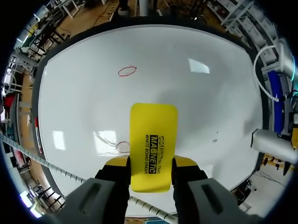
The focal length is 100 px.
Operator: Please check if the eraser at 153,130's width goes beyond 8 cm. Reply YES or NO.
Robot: NO
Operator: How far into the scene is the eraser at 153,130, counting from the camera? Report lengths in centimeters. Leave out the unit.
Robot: 9.1
